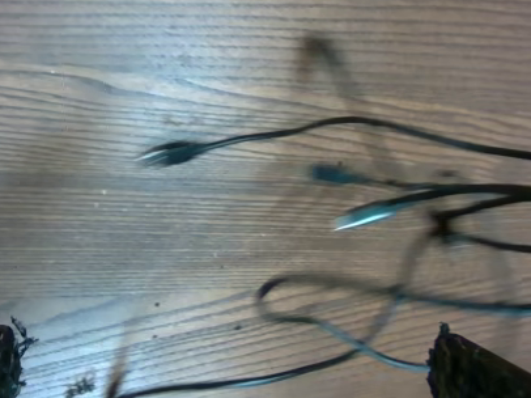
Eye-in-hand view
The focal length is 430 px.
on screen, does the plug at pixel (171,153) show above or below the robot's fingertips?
above
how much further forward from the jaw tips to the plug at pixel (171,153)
8.9 inches
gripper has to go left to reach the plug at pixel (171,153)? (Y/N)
Y
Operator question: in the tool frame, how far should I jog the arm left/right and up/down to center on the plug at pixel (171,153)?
left by 1.7 inches / down by 1.4 inches
